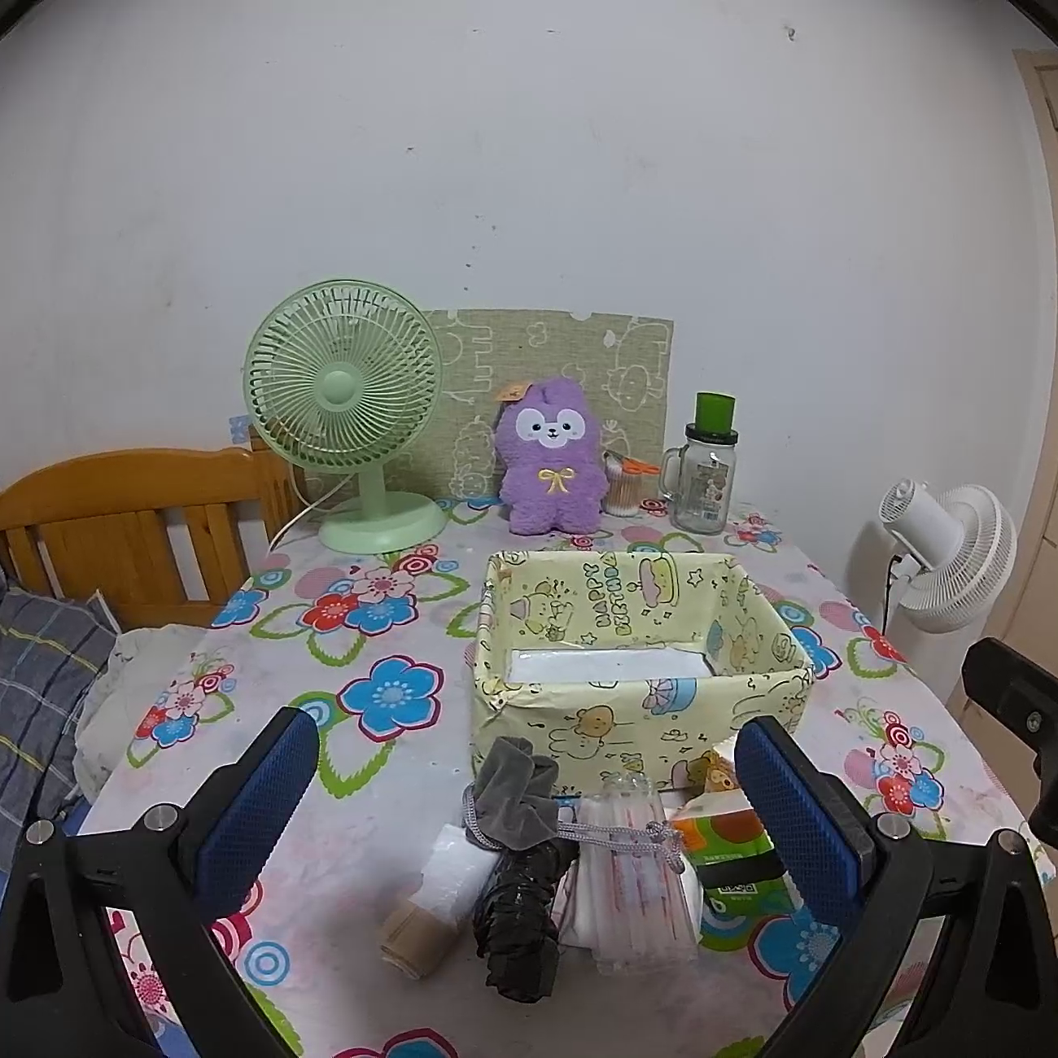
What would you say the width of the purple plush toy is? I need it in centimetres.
12.9

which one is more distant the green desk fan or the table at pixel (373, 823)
green desk fan

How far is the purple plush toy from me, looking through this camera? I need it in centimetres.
62.4

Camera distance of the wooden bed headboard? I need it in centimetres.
69.5

